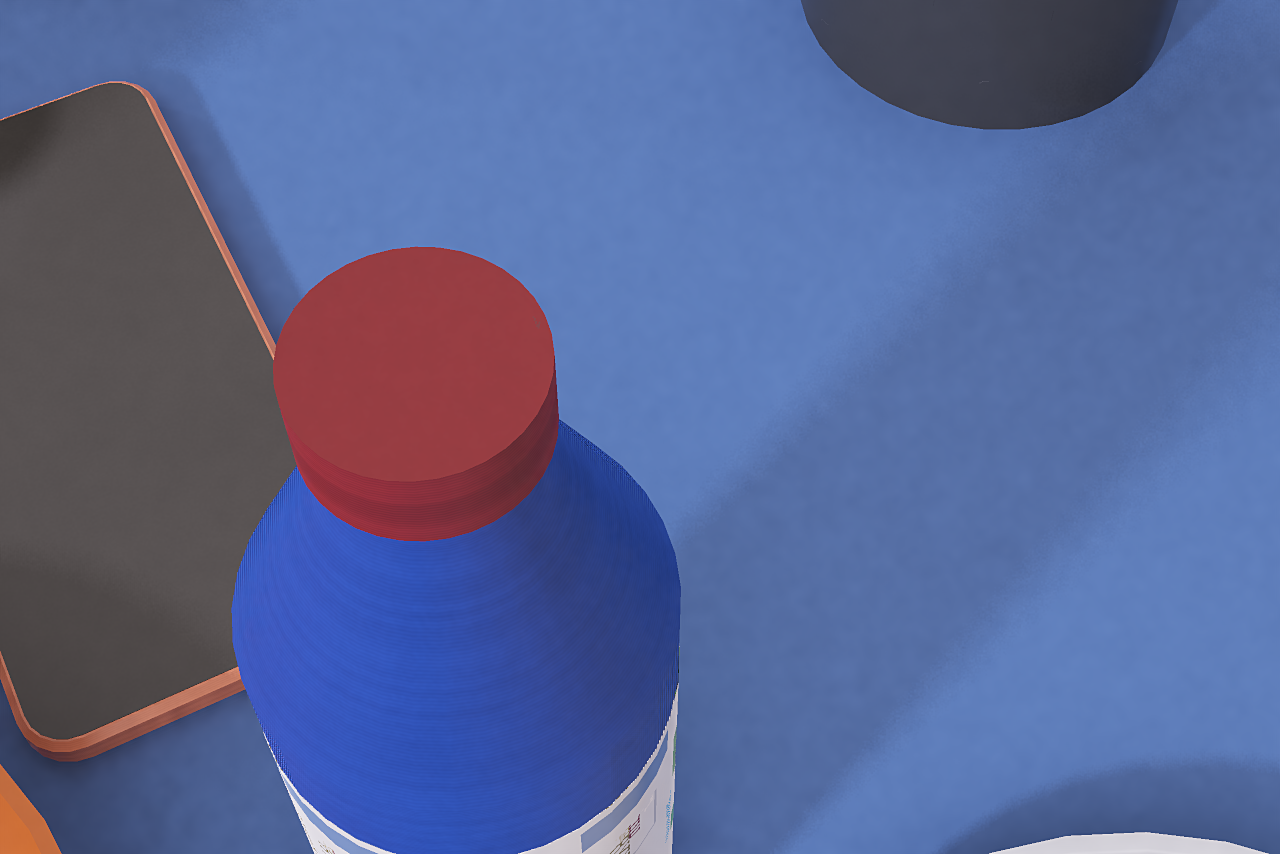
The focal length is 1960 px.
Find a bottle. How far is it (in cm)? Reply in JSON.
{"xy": [455, 583], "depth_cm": 22.2}
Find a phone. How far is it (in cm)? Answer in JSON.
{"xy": [122, 427], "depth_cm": 41.4}
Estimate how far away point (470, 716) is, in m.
0.233
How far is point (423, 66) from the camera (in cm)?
47.8
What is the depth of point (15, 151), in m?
0.453
